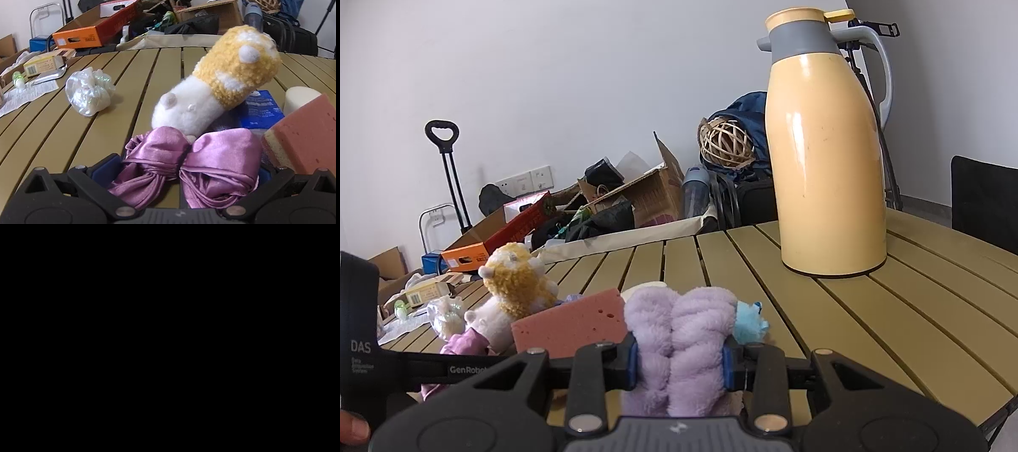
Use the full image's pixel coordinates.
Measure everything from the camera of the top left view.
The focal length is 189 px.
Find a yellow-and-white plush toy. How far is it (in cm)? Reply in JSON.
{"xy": [221, 82], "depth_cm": 15.3}
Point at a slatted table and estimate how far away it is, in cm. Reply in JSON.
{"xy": [157, 72], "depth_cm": 35.3}
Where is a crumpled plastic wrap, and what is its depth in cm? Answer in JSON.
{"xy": [89, 92], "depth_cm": 21.2}
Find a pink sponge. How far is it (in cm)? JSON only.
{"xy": [309, 135], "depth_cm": 12.2}
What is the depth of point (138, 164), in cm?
12.7
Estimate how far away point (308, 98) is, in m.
0.205
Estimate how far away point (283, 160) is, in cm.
12.3
